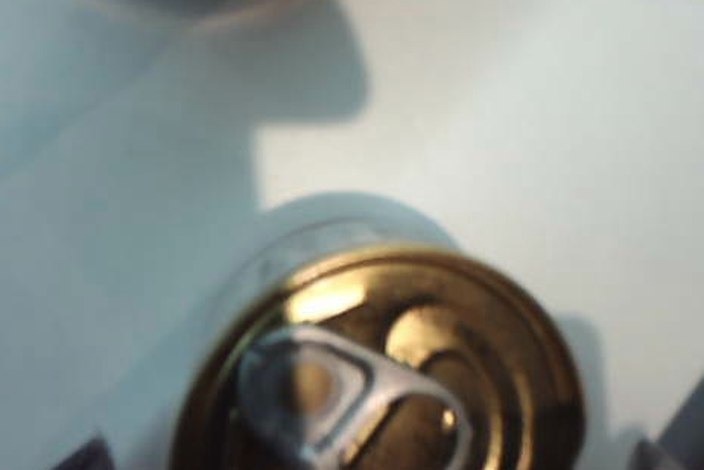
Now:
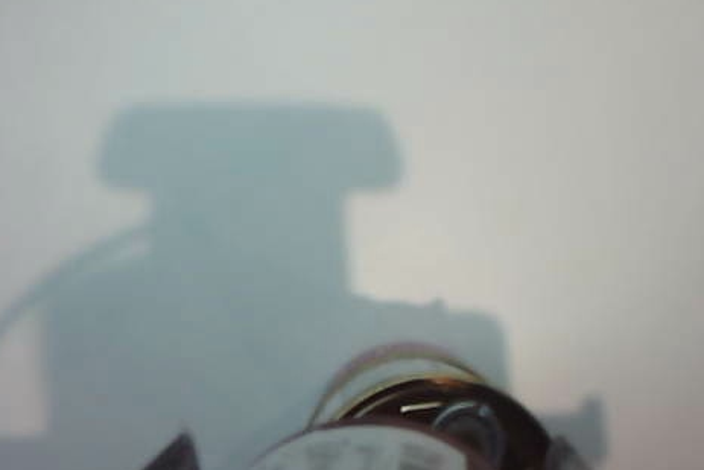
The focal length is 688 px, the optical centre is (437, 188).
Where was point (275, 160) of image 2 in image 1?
out of view
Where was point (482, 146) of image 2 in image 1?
out of view
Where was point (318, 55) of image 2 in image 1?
out of view
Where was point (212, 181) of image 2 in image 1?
out of view
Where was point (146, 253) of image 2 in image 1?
out of view
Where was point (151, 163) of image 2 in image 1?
out of view
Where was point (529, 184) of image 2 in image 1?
out of view
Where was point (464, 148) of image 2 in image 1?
out of view
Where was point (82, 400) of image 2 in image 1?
out of view
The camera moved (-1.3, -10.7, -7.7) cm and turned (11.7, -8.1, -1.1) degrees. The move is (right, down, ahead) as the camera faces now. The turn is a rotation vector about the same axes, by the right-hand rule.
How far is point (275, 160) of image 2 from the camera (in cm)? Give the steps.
In image 1: out of view, so can't triangulate
Estimated depth ≈ 20.4 cm
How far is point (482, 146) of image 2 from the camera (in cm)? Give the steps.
In image 1: out of view, so can't triangulate
Estimated depth ≈ 21.2 cm
